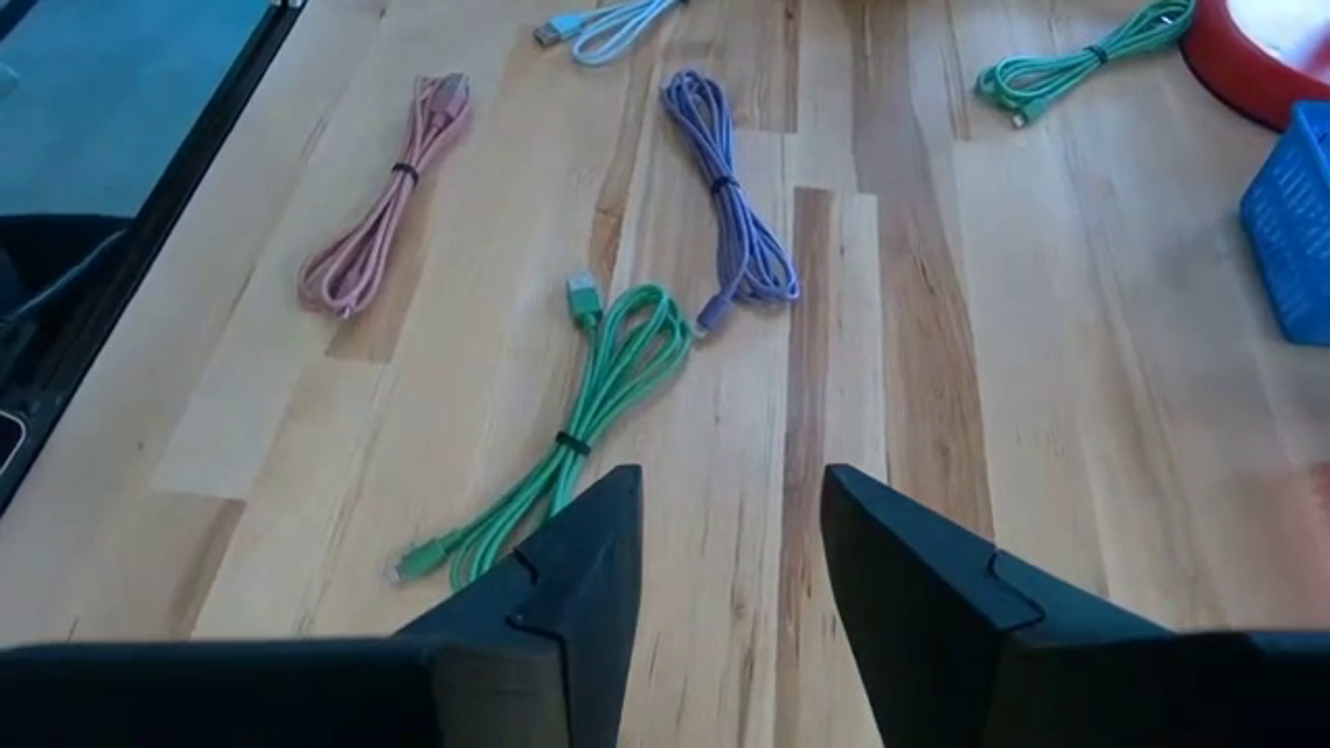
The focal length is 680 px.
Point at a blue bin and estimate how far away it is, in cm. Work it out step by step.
Position in the image: (1285, 200)
Opposite edges: (1285, 134), (1285, 335)
Size in pixels = 335 − 134 = 201 px
Real size ≈ 10.0 cm
Depth = focal length × real size ÷ size in pixels = 680 × 10.0 ÷ 201 = 33.8 cm
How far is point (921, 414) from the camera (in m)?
0.303
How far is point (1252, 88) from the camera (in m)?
0.390
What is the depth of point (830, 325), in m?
0.324
